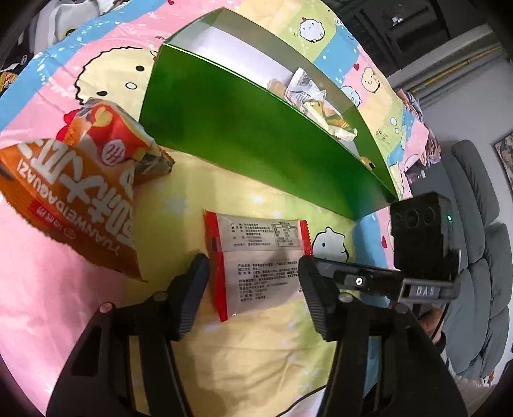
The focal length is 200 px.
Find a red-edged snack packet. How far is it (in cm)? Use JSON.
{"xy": [255, 255], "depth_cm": 13.1}
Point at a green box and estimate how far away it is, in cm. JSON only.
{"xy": [200, 109], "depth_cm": 9.7}
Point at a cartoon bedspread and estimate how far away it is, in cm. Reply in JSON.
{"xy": [248, 365], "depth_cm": 10.0}
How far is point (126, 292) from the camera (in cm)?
8.0
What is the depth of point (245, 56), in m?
0.216
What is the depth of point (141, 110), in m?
0.091
